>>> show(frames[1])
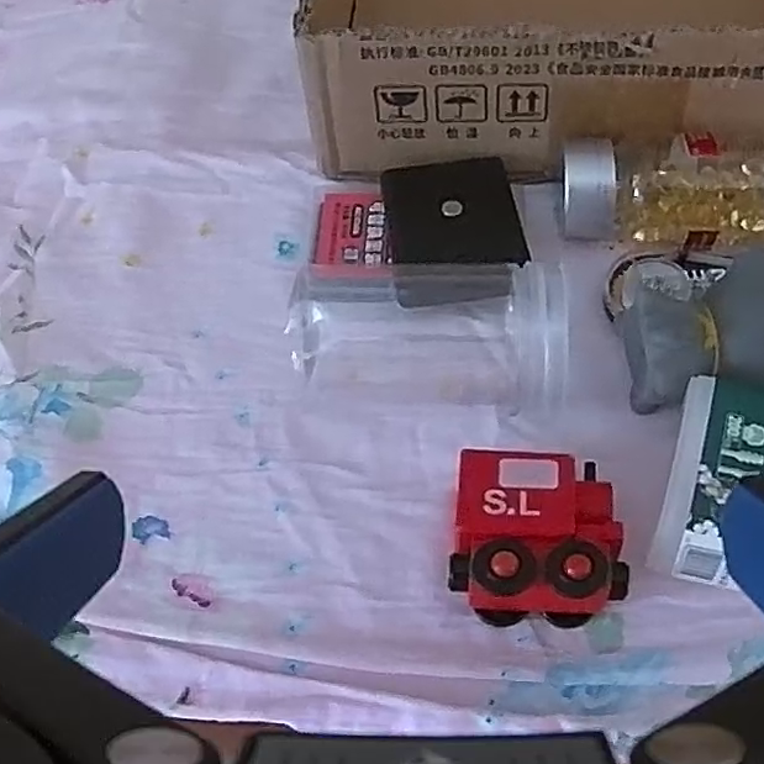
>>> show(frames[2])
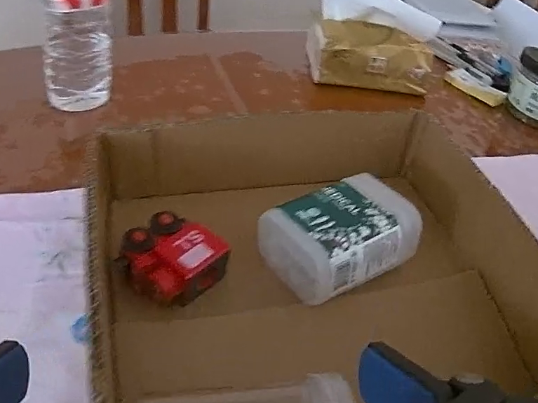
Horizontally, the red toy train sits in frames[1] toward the right.
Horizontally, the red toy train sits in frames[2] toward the left.
